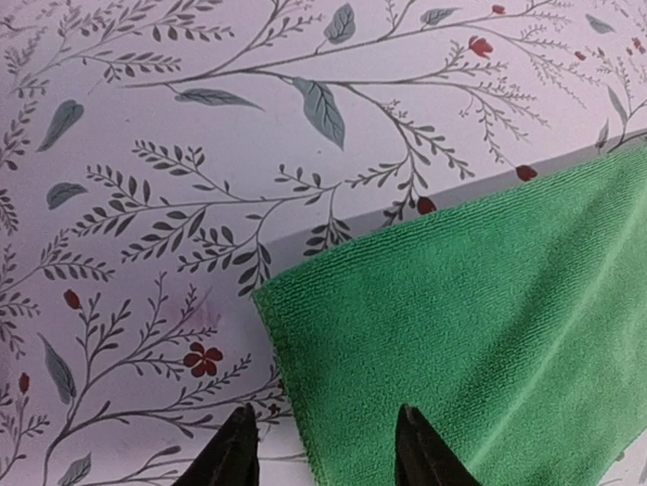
**Question:** How far away does pixel (141, 321) sit from the point where this was shot?
a. 92 mm b. 63 mm c. 132 mm d. 191 mm
**Answer:** c

**Question:** Could you tell me how far apart pixel (493, 410) and pixel (421, 284) really are?
a. 58 mm b. 33 mm c. 102 mm d. 19 mm
**Answer:** a

**Question:** What's the camera's distance to pixel (421, 284)?
a. 134 mm b. 83 mm
**Answer:** a

**Question:** What's the length of the vector from pixel (141, 321) to pixel (130, 371)?
**Answer:** 21 mm

**Question:** please estimate depth for pixel (577, 362)
a. 242 mm b. 131 mm c. 71 mm d. 446 mm
**Answer:** b

